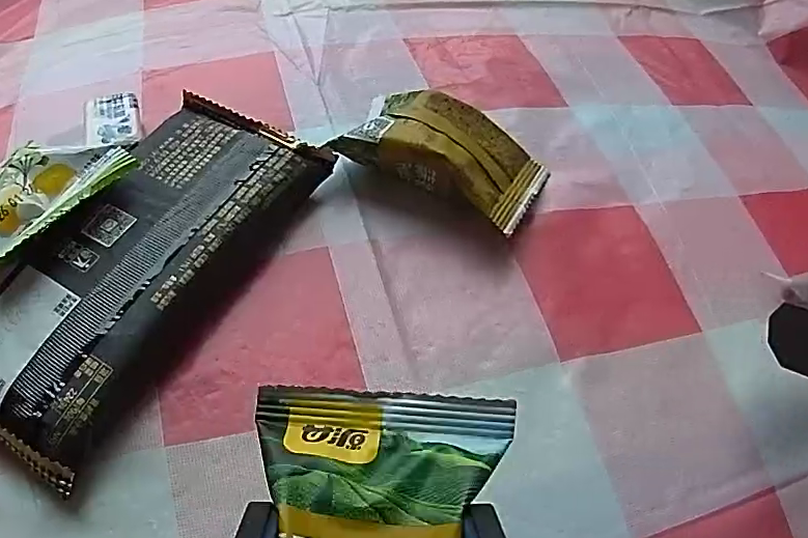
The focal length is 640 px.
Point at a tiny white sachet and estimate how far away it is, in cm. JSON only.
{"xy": [114, 118], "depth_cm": 20.2}
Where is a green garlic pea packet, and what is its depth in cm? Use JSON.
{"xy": [379, 502], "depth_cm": 11.6}
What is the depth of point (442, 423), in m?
0.12
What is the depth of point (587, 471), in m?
0.17
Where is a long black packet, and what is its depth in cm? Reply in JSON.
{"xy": [130, 274], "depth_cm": 17.0}
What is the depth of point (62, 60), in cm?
24.2
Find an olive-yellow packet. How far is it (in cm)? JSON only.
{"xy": [446, 154], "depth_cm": 18.7}
